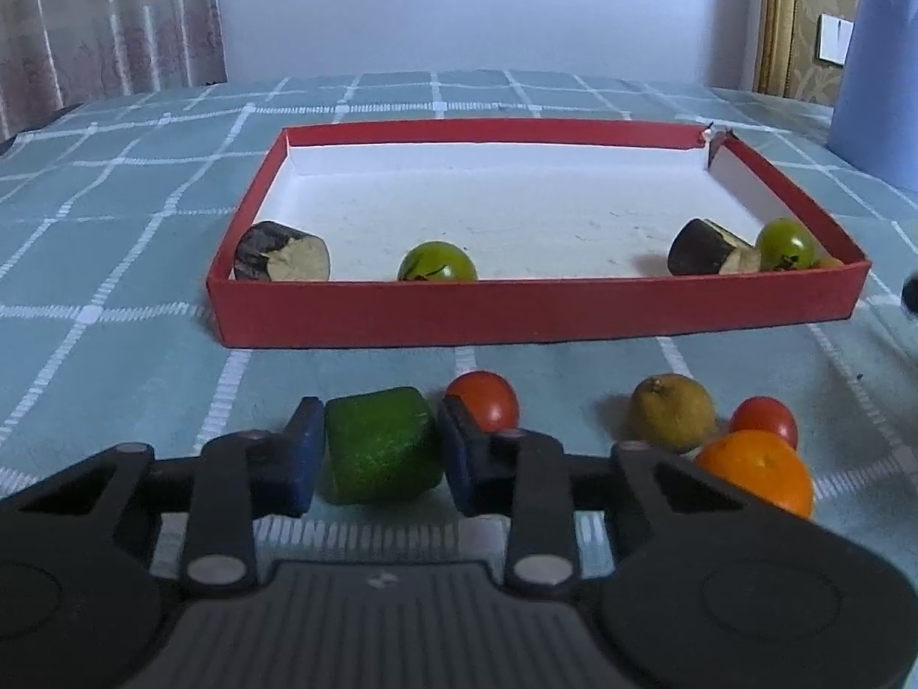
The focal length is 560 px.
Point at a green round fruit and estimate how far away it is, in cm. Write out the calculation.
Position in the image: (432, 262)
Edge pixels: (403, 260), (471, 261)
Span in pixels = sqrt((471 - 403)**2 + (261 - 260)**2) = 68 px
True span ~ 2.7 cm
Distance from the camera = focal length * true span / span in pixels = 560 * 2.7 / 68 = 22.2 cm
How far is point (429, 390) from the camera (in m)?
0.202
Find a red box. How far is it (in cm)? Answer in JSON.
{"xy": [552, 187], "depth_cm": 34.1}
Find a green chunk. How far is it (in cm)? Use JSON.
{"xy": [381, 444], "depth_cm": 14.7}
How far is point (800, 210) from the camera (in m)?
0.265
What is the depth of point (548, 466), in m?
0.089
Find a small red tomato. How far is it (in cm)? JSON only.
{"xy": [768, 414], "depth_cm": 14.9}
